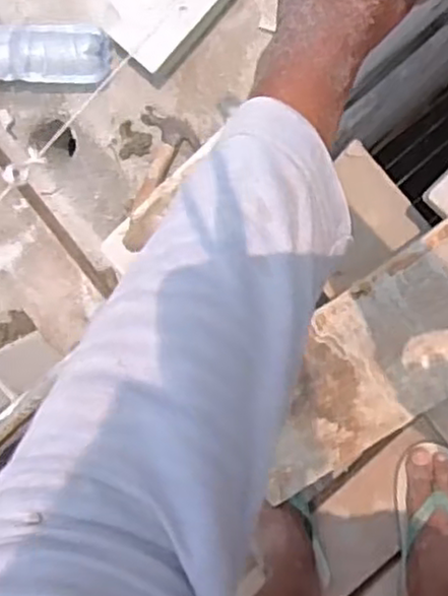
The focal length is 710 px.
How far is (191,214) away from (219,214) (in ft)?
0.044

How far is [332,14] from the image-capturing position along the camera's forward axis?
312 millimetres

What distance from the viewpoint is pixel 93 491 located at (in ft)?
0.813

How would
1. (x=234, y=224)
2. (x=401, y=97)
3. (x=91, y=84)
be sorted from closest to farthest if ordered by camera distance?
(x=234, y=224), (x=401, y=97), (x=91, y=84)

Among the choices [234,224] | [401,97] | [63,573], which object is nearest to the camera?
[63,573]

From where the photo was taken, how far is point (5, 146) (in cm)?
115.9

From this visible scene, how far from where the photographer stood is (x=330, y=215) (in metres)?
0.324

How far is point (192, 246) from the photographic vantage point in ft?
0.947

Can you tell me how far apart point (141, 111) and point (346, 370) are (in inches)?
20.34

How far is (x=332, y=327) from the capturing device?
90.3 cm

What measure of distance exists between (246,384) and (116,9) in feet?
2.922

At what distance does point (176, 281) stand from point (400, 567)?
35.84 inches

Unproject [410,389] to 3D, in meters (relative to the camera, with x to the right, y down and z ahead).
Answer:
(0.228, 0.110, 0.888)

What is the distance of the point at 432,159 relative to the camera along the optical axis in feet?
3.069

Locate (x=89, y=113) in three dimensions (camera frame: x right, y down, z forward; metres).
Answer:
(-0.224, -0.308, 1.156)

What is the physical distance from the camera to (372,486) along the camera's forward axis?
104.8cm

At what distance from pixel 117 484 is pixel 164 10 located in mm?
891

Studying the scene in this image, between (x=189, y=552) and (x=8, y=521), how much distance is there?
6.1cm

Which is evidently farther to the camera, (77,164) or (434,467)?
(77,164)

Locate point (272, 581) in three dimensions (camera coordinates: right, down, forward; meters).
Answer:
(0.061, 0.354, 0.943)

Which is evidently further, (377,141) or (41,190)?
(41,190)

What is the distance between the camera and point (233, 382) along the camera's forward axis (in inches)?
10.63

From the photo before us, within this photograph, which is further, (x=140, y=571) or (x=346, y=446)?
(x=346, y=446)
